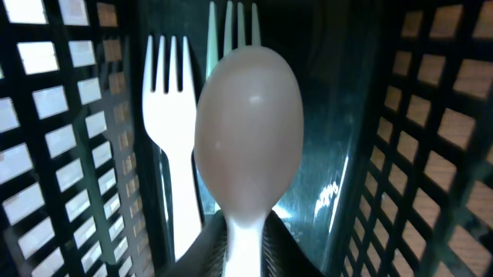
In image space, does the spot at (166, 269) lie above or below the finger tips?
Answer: below
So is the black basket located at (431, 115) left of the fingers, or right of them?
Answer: right
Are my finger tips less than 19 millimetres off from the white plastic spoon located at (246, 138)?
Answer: no
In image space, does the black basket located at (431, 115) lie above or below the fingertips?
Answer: above
